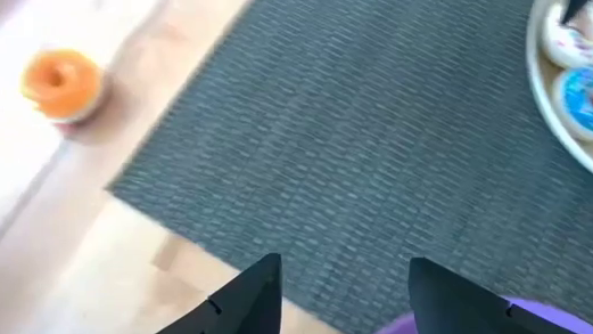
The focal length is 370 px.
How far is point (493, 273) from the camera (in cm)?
22.4
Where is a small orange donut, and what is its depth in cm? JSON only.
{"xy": [62, 83], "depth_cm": 22.9}
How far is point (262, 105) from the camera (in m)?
0.251
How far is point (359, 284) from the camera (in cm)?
22.1
